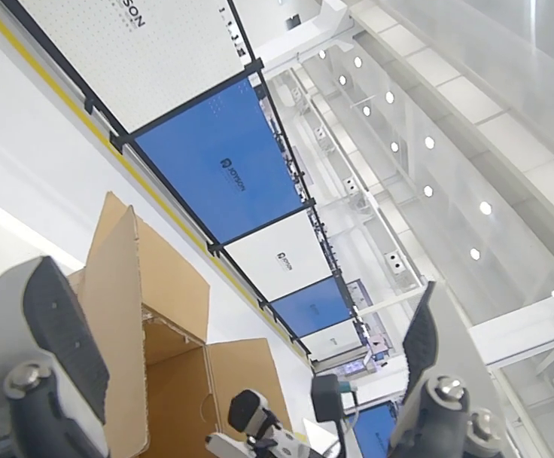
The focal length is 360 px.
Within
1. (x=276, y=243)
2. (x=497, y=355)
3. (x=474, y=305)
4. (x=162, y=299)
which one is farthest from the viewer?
(x=474, y=305)

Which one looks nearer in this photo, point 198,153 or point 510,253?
point 198,153

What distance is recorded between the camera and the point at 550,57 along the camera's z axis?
17.032 ft

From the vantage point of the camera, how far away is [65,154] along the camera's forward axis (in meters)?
1.922

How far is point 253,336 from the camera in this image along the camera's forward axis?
12.703 ft

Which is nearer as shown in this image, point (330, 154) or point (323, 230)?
point (323, 230)

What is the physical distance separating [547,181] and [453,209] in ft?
6.614

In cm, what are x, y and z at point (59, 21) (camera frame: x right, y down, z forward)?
(-121.4, -116.4, 196.7)

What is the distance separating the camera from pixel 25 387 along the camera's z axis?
65 mm

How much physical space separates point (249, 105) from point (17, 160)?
1.588 metres

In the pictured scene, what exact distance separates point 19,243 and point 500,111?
23.403 feet

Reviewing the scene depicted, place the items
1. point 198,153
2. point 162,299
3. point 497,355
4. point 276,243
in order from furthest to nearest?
1. point 497,355
2. point 276,243
3. point 198,153
4. point 162,299

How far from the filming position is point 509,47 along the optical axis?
5.642 metres

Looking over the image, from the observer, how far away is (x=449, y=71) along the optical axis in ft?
21.587

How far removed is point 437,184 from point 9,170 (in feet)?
24.516

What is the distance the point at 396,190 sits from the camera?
25.993 feet

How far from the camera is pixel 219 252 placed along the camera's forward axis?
3728 mm

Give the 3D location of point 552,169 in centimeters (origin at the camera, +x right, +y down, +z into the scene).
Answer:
(405.4, -87.9, 559.5)

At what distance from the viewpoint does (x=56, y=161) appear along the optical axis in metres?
1.817

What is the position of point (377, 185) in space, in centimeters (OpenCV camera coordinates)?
(210.7, -89.4, 792.3)

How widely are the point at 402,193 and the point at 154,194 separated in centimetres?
622.1

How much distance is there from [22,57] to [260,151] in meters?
1.697

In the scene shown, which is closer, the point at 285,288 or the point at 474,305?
the point at 285,288
